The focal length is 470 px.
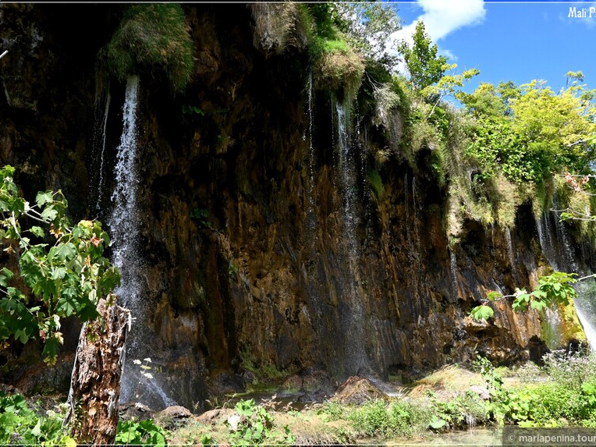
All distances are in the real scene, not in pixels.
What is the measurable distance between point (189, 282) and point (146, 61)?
446 cm

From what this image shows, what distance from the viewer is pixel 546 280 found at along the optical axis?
325 cm

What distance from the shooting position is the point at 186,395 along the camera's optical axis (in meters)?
8.27

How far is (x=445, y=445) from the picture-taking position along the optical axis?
5.64 metres

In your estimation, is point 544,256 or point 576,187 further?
point 544,256

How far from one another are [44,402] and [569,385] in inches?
291

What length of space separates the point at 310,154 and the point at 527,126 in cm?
776

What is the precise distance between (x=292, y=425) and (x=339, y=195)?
7.06 meters

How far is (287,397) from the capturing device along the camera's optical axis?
9053 millimetres

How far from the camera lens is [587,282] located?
16.0 m

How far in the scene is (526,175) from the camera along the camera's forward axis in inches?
566

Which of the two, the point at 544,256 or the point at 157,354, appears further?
the point at 544,256

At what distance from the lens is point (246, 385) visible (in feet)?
31.8

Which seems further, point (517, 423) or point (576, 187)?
point (517, 423)

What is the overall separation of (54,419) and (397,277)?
9836 mm

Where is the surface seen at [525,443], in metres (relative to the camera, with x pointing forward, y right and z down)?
(5.67, 2.73, 2.64)

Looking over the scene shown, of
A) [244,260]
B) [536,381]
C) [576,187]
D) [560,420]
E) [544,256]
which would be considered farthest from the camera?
[544,256]

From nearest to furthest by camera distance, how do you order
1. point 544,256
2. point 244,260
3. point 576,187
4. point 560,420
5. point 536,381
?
point 576,187, point 560,420, point 536,381, point 244,260, point 544,256

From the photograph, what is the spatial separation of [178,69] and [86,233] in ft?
21.6

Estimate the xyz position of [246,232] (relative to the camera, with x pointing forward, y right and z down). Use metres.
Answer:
(11.07, -1.21, 0.20)

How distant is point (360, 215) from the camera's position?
12306mm

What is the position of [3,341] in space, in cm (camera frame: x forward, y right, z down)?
(298, -188, 75)

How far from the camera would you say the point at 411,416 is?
6418 mm
